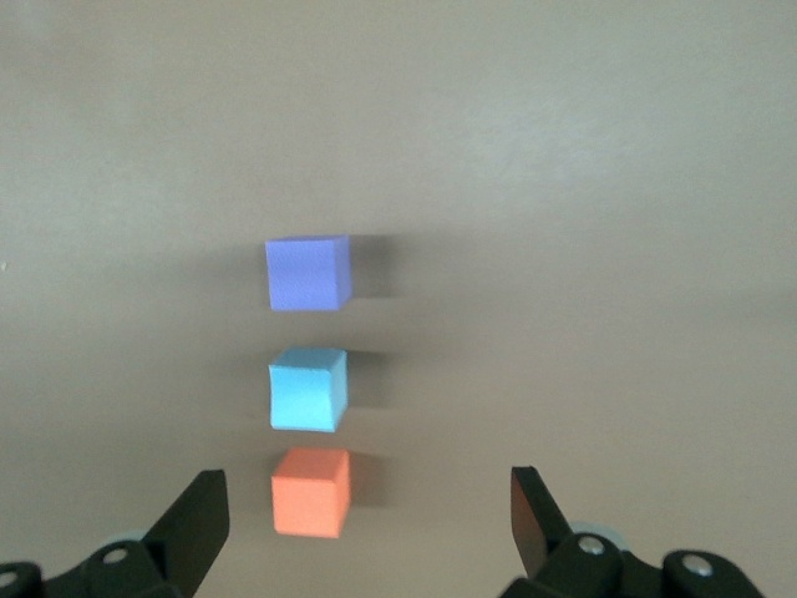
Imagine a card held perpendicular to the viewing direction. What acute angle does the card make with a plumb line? 76°
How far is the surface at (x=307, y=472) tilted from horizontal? 89°
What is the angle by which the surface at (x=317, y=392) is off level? 4°
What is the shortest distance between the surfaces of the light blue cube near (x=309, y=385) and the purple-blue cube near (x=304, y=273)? 0.049 m
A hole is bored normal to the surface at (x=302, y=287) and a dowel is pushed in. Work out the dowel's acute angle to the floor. 87°
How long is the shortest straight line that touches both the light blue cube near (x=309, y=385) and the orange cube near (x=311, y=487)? 0.053 m
